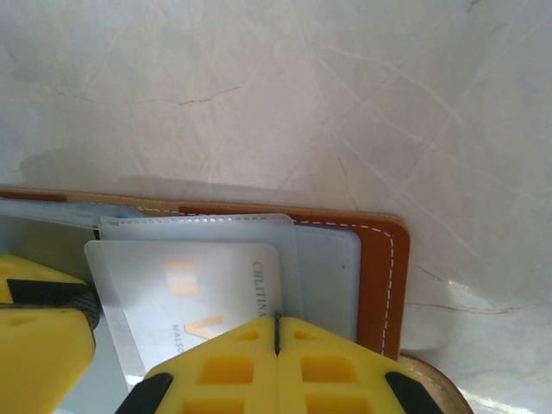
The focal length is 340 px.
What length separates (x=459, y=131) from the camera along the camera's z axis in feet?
0.22

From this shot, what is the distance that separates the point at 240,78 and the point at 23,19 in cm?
6.1

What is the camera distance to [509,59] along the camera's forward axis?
2.31 inches

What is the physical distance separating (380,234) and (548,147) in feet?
0.12

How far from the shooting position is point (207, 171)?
87mm

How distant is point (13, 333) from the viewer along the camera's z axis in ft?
0.24

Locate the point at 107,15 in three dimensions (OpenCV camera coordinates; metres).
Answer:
(-0.039, -0.045, 0.079)

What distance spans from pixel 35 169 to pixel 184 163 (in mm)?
56

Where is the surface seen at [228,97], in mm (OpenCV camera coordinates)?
(-10, -26, 78)

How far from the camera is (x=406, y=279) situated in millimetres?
81

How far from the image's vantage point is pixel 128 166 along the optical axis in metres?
0.10

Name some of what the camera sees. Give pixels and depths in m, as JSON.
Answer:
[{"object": "pale card", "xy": [185, 289], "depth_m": 0.094}]

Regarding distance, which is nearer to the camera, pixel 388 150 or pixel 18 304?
pixel 388 150

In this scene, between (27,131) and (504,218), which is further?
(27,131)

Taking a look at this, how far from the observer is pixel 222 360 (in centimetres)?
6.9

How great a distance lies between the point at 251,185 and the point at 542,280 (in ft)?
0.22

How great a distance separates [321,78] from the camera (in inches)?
2.75
